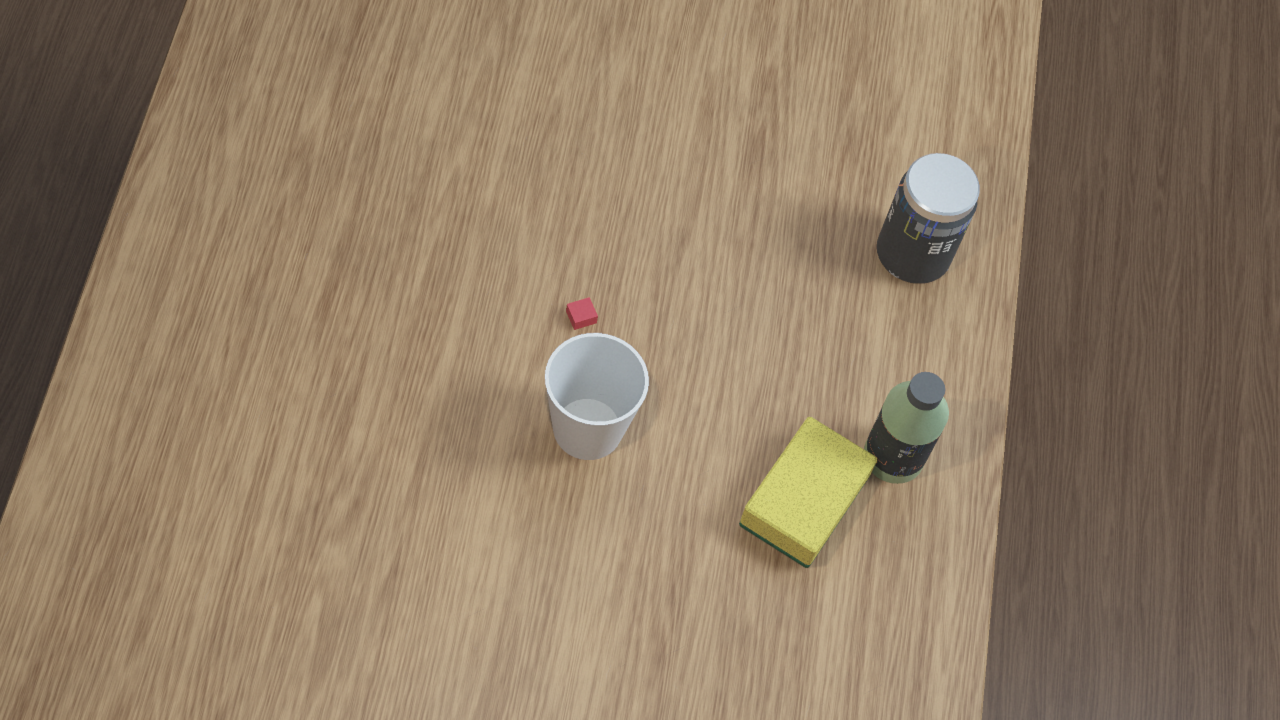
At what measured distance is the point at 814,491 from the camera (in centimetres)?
170.9

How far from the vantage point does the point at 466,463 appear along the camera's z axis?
5.673ft

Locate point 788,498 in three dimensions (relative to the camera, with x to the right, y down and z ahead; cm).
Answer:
(12.7, 11.8, 170.3)

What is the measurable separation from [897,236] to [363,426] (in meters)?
0.511

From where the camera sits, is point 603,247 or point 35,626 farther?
point 603,247

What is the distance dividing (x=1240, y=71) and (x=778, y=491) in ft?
6.032

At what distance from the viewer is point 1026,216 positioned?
3047mm

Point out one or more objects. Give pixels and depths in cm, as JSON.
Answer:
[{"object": "cup", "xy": [594, 393], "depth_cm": 176.0}, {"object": "block", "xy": [581, 313], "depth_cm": 179.7}]

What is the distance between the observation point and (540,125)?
190.7 centimetres

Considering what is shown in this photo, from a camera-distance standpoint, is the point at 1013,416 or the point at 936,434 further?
the point at 1013,416

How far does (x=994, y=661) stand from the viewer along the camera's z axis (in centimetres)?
269.2

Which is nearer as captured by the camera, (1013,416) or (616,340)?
(616,340)

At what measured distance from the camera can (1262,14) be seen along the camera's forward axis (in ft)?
10.795

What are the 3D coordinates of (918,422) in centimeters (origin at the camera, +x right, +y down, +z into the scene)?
(23.4, 5.3, 167.6)

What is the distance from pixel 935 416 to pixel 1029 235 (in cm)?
141.7

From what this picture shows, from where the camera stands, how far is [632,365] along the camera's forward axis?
66.96 inches

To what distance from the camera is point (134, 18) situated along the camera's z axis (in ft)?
10.004

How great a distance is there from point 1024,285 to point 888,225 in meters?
1.210
